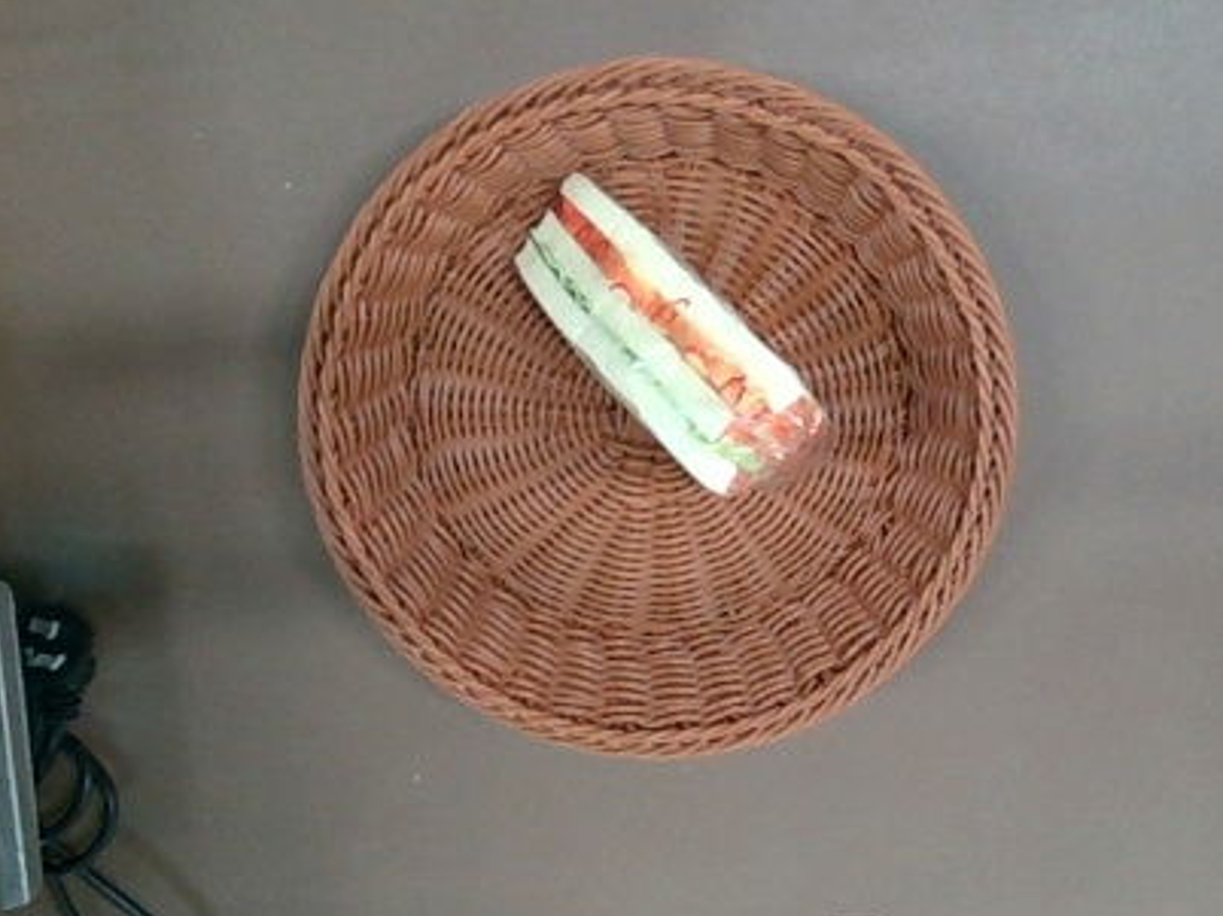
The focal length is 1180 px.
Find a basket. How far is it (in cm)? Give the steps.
Position in the image: (409, 588)
Endpoints: (299, 407), (1017, 407)
Size in the image = 1017 − 299 = 718 px
Actual size ≈ 29.3 cm
Distance = focal length × actual size ÷ size in the image = 1180 × 29.3 ÷ 718 = 48.2 cm
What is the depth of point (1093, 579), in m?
0.560
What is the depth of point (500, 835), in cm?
59.6
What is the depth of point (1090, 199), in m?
0.512
